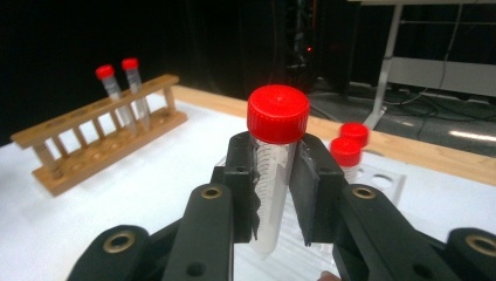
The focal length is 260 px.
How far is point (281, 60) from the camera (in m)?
1.54
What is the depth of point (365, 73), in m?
1.89
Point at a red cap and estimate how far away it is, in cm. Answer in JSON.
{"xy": [277, 102], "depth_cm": 7.4}
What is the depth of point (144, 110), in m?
0.42
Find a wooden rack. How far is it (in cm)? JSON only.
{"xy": [62, 172], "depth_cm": 35.0}
